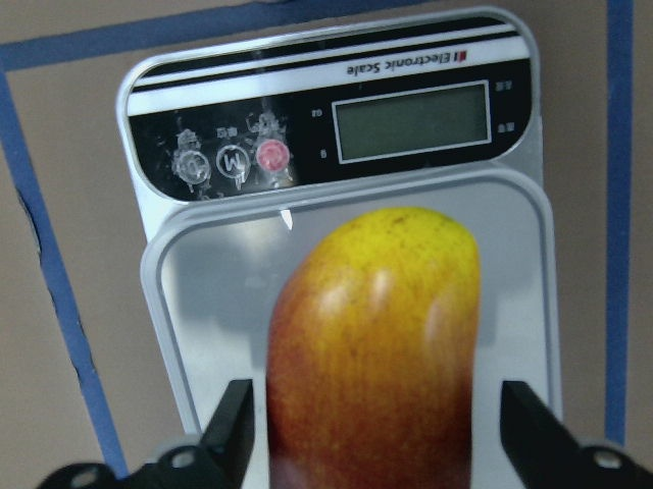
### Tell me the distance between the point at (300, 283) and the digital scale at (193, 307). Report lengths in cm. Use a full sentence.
Between the point at (300, 283) and the digital scale at (193, 307), the distance is 8.0 cm.

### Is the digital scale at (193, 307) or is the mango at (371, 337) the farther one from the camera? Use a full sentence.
Comparing the mango at (371, 337) and the digital scale at (193, 307), the more distant object is the digital scale.

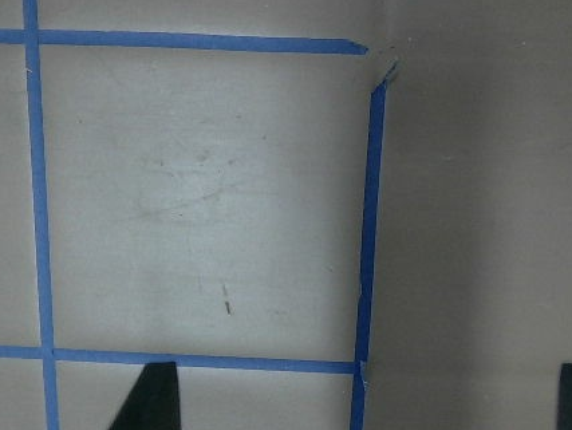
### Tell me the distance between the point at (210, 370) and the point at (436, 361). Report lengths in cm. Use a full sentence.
Between the point at (210, 370) and the point at (436, 361), the distance is 17.0 cm.

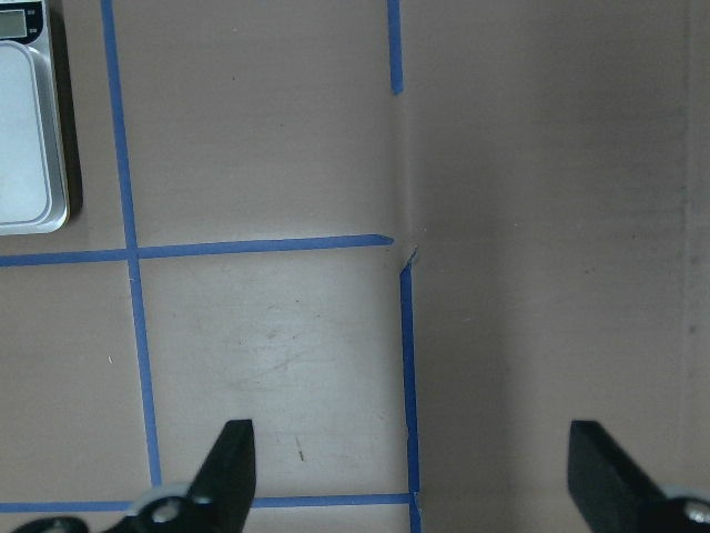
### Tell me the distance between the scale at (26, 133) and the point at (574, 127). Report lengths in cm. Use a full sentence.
Between the scale at (26, 133) and the point at (574, 127), the distance is 44.4 cm.

